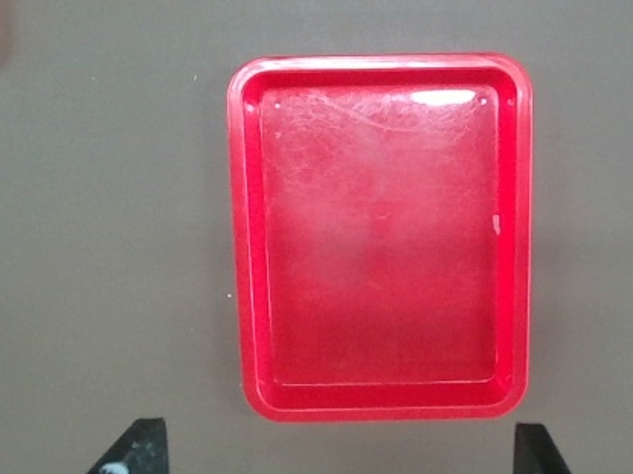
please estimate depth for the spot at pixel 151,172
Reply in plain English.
From the viewpoint of this photo, the spot at pixel 151,172 is 57.0 cm away.
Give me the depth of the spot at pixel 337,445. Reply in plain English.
The spot at pixel 337,445 is at a depth of 59.3 cm.
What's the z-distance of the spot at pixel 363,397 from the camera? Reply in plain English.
The z-distance from the camera to the spot at pixel 363,397 is 56.5 cm.
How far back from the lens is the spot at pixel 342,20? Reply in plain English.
The spot at pixel 342,20 has a depth from the camera of 52.5 cm.
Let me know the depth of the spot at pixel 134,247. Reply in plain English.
Judging by eye, the spot at pixel 134,247 is 58.4 cm from the camera.
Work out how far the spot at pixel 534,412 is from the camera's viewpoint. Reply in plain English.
The spot at pixel 534,412 has a depth from the camera of 56.4 cm.
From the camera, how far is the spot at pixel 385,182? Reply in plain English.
From the lens, the spot at pixel 385,182 is about 54.4 cm away.
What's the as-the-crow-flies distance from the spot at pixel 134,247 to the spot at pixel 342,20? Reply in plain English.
The spot at pixel 134,247 and the spot at pixel 342,20 are 28.8 cm apart.
